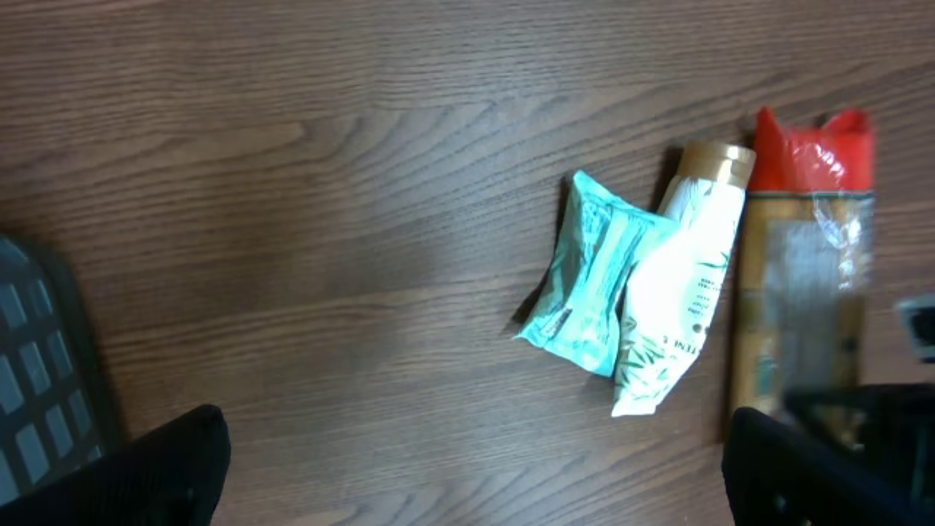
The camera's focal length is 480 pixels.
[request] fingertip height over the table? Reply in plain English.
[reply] The drop is 25.4 centimetres.
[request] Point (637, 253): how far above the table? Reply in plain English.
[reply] Its height is 4.1 centimetres.
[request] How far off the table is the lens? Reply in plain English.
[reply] It's 34.3 centimetres up.
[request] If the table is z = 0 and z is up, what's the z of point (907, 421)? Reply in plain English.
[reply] Its height is 13.3 centimetres.
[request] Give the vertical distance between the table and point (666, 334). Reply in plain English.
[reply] It's 3.9 centimetres up.
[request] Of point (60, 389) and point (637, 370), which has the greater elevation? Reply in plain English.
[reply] It's point (60, 389).
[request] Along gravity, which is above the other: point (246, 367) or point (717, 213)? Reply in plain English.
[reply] It's point (717, 213).
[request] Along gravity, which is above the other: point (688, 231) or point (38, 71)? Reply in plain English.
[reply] It's point (688, 231).
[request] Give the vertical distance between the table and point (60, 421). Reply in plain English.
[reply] Its height is 7.2 centimetres.
